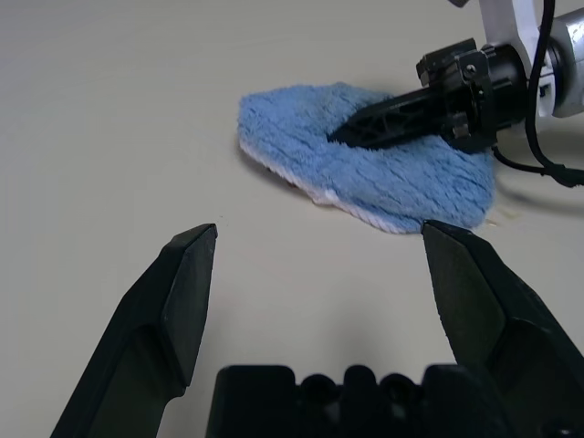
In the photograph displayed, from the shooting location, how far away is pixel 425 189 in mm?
241

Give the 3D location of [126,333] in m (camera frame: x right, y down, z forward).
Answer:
(-0.036, 0.025, 0.077)

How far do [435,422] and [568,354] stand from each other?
0.109 ft

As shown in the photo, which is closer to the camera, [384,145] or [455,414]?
[455,414]

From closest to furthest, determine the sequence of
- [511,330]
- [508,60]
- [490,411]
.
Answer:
1. [490,411]
2. [511,330]
3. [508,60]

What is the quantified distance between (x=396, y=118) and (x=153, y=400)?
0.218m

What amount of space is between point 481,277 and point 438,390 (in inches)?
1.57

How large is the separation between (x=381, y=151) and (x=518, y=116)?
8.8 cm

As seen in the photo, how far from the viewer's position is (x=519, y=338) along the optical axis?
77 mm

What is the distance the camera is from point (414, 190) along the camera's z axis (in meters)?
0.241

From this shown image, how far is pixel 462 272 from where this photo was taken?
0.318 ft

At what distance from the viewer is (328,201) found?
0.254 metres

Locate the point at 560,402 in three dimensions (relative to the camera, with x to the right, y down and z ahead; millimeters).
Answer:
(50, 34, 67)

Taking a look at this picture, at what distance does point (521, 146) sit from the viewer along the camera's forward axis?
305 mm

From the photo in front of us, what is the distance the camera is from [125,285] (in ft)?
0.707

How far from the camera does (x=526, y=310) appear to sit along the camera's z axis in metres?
0.077

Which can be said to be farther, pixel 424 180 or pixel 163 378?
pixel 424 180

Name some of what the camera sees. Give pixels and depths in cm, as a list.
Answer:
- rag (364,178): 24.4 cm
